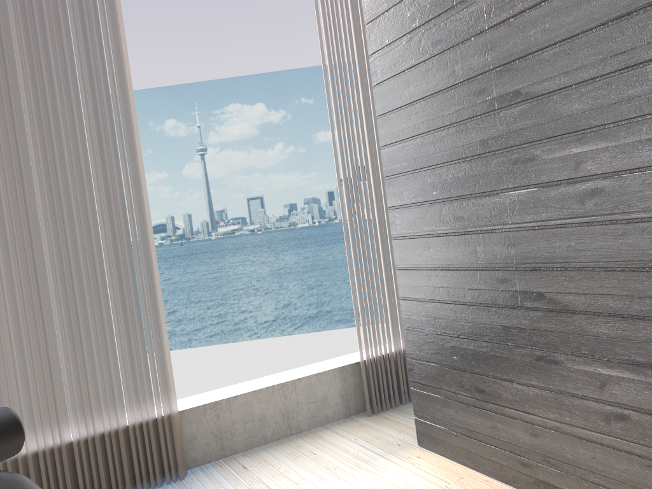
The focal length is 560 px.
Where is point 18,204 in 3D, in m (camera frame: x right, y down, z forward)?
(-1.14, -0.15, 2.10)

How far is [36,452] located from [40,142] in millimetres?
1167

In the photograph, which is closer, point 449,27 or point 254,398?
point 449,27

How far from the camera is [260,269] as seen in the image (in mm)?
31661

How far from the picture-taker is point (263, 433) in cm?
262

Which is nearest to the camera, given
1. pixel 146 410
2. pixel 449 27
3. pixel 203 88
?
pixel 449 27

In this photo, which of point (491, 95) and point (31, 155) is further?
point (31, 155)

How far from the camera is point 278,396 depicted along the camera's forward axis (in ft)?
8.74

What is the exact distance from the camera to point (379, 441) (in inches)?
97.9

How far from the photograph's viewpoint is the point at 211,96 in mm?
31349

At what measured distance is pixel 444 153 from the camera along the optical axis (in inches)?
79.3

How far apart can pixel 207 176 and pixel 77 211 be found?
98.6 ft

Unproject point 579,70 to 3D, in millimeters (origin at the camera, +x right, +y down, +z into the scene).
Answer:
(682, -468, 1518)

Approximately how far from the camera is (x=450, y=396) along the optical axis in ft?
7.09

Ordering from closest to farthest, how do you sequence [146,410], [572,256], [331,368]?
[572,256] < [146,410] < [331,368]

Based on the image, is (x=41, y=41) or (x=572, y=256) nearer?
(x=572, y=256)

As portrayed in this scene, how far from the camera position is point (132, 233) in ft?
7.52

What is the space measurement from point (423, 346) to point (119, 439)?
1.27 metres

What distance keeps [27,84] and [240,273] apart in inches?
1175

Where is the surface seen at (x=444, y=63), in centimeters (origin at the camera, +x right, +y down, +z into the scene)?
(41, -63, 196)

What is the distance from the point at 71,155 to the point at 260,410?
1.37 metres

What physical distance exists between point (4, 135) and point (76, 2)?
0.60 meters

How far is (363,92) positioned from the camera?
287cm
